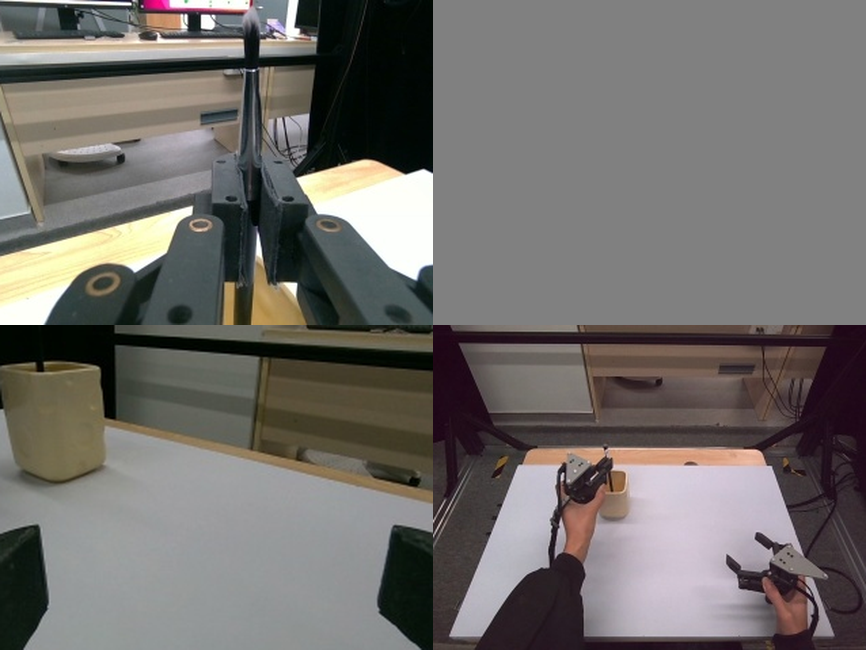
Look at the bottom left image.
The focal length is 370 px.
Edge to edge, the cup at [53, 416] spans 9.8 cm.
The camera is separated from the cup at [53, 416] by 34.5 cm.
